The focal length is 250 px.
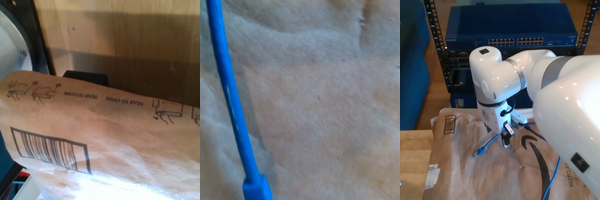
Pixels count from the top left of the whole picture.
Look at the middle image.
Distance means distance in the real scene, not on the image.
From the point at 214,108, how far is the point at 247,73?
0.130 feet

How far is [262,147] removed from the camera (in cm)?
21.5

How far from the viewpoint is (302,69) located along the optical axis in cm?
20.6

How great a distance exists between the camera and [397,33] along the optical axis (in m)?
0.21

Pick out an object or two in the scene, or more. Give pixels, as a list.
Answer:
- cable (231, 104)

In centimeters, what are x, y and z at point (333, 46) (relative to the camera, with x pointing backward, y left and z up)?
(-20.5, -2.7, 4.3)

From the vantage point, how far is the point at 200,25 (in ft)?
0.62

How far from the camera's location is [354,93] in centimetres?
21.6

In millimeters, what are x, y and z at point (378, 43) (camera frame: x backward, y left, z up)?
(-209, -64, 47)

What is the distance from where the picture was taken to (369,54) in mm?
210

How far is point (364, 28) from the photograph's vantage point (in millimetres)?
204

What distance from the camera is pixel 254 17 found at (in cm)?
19.3

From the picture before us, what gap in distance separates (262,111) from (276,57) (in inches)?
1.81

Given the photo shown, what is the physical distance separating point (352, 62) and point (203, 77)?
0.12 metres
